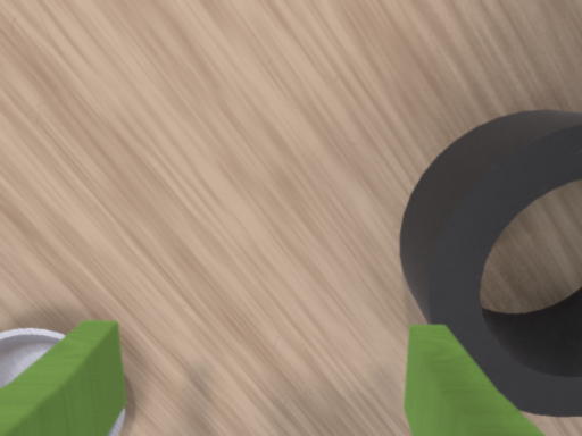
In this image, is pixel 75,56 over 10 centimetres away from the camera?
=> Yes
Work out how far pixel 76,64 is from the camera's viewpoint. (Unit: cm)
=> About 18.3 centimetres
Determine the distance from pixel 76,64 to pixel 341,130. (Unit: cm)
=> About 11.2 centimetres
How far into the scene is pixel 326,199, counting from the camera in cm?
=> About 19.7 centimetres
